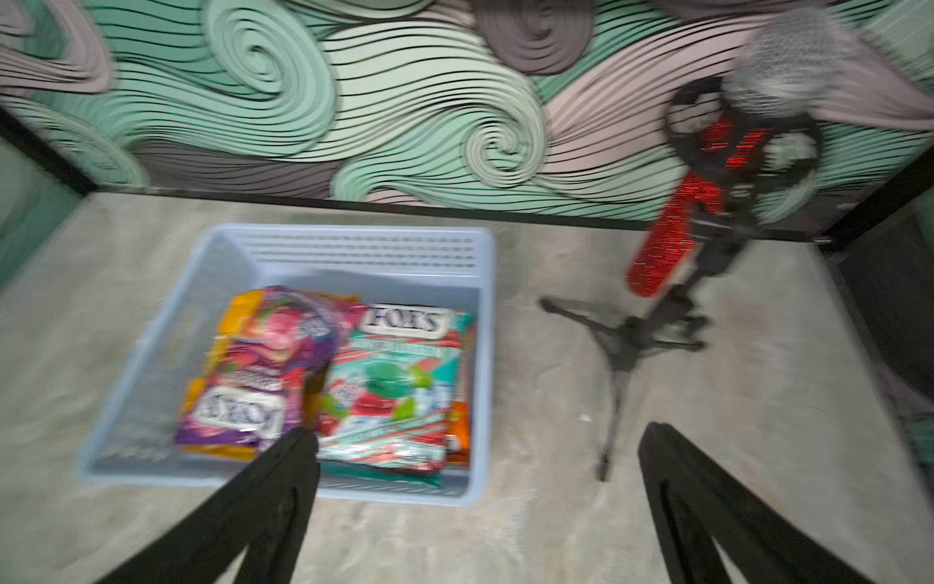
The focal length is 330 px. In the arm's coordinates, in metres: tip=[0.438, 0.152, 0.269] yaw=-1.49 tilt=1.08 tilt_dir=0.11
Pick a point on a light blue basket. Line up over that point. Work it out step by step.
Light blue basket: at (426, 266)
Going straight down, the gripper lands at: (484, 521)
Gap right in the image ≈ -0.073 m
Gap up in the image ≈ 0.263 m
Image right, in the arm's axes = (cos(yaw), sin(yaw)) = (cos(-1.49), sin(-1.49)) = (0.081, -0.997)
Image up, in the arm's axes = (-sin(yaw), cos(yaw)) = (0.997, 0.081)
Move = gap right × image right + gap up × image up = -0.073 × (0.081, -0.997) + 0.263 × (0.997, 0.081) = (0.256, 0.094) m
Target = tip + move = (0.438, 0.152) + (0.256, 0.094) = (0.694, 0.246) m
Length of the move = √(0.256² + 0.094²) = 0.273 m
Lined up before the move (within 0.02 m)? 0.273 ≥ 0.02, so no
